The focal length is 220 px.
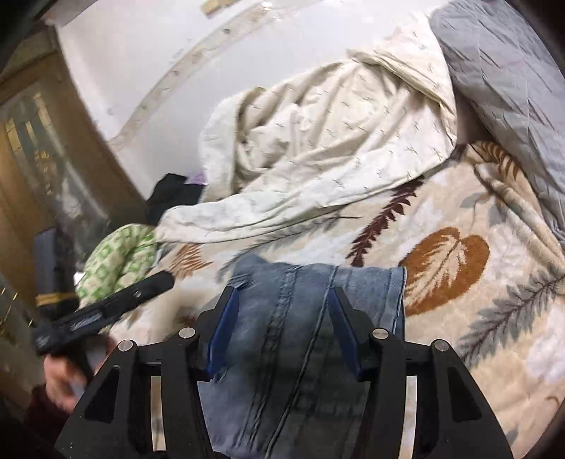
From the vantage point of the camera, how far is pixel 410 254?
23.7cm

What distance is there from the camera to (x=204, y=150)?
1.585ft

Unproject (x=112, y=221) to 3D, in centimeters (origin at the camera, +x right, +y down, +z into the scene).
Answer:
(-98.8, -8.3, 98.9)

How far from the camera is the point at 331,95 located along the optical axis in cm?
38.0

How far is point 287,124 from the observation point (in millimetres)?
426

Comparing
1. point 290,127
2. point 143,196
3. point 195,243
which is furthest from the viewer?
point 143,196

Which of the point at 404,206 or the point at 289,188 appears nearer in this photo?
the point at 404,206

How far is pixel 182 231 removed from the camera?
549 mm

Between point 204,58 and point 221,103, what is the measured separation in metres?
0.42

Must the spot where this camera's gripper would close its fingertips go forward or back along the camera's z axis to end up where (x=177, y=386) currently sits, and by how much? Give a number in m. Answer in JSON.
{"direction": "back", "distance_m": 0.080}

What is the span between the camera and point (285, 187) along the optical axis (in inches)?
17.68

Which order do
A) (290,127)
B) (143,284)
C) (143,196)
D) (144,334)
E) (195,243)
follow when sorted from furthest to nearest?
(143,196) → (195,243) → (290,127) → (144,334) → (143,284)

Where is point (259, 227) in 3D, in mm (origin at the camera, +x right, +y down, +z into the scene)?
(-41, -15, 422)

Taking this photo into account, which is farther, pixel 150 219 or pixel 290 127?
pixel 150 219

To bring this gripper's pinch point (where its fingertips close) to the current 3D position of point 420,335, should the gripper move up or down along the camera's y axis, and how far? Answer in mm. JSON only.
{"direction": "down", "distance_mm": 63}

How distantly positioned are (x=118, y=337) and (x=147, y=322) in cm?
11.3

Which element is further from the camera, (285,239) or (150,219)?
(150,219)

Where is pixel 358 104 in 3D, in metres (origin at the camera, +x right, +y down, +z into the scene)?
(0.163, -0.273, 0.372)

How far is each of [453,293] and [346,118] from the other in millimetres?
377

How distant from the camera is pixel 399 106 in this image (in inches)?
12.03

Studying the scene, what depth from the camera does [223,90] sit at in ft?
2.22

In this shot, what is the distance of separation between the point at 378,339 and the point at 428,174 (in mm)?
358

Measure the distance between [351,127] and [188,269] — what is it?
0.46m

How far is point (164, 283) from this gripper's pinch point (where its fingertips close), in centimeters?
10.6

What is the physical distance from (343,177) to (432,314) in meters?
0.26

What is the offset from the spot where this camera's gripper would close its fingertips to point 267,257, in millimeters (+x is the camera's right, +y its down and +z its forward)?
(-24, 0, 234)

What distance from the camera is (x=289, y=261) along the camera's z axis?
1.093 feet
